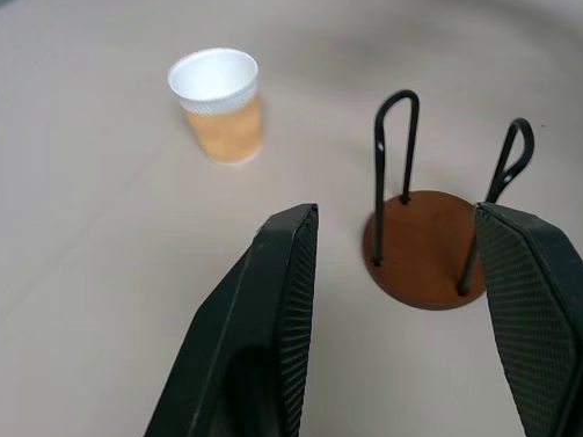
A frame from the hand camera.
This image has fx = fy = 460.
What's the paper cup located at column 213, row 80's width? A rough figure will do. approx. 6 centimetres
What is the maximum extent of the paper cup located at column 213, row 80? A rough figure will do. approx. 10 centimetres
